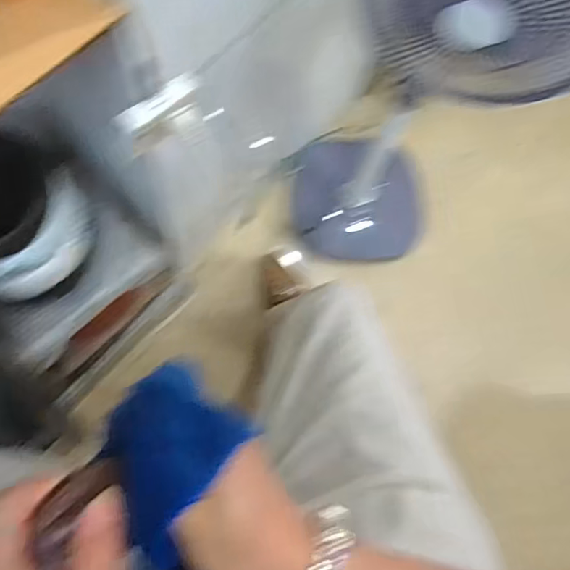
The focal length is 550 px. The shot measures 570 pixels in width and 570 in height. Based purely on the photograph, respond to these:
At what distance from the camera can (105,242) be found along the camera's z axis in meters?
0.948

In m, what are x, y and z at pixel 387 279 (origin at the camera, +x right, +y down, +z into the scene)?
(0.306, -0.029, 1.732)

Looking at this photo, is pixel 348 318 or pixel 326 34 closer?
pixel 348 318

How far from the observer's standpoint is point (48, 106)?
0.854m

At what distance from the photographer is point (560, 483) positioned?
1719 millimetres

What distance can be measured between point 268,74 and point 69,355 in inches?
26.67

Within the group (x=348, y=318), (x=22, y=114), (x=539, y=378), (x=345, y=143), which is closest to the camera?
(x=348, y=318)

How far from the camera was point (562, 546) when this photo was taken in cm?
174.0

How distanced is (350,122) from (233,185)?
286 mm

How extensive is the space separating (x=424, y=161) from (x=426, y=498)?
1.225m

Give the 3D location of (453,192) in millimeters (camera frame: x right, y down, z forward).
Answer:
(466, -271, 1569)

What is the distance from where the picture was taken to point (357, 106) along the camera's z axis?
1.145 meters

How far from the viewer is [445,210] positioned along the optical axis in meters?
1.588

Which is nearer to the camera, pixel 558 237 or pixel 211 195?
pixel 211 195

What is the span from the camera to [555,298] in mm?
1585

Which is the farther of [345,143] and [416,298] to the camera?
[416,298]

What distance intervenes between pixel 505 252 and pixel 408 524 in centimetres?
125.7

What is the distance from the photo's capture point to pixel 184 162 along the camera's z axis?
1.116 meters

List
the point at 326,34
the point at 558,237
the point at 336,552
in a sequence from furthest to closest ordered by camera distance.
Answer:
the point at 558,237
the point at 326,34
the point at 336,552

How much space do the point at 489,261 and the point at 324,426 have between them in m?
1.207

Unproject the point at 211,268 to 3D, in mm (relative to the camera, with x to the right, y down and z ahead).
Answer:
(-164, -44, 1195)

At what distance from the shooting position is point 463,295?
1.697 m

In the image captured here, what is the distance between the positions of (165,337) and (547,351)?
1.102 metres
